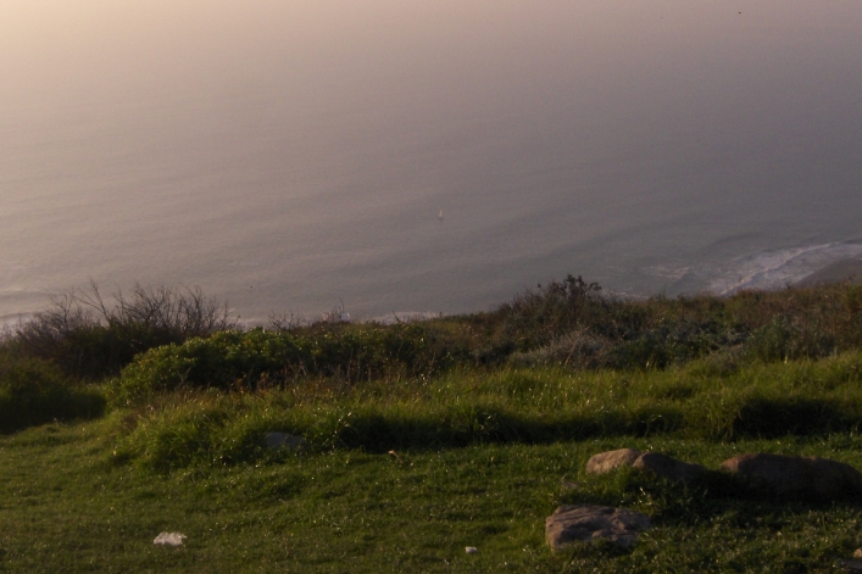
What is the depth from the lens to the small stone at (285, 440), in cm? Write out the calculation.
Edges: (264, 440), (306, 443)
Actual span across the view ≈ 33.4 cm
Span in pixels = √((306 − 264)² + (443 − 440)²) = 42 px
Focal length ≈ 950 px
Distance = focal length × actual span ÷ span in pixels = 950 × 33.4 ÷ 42 = 755.5 cm
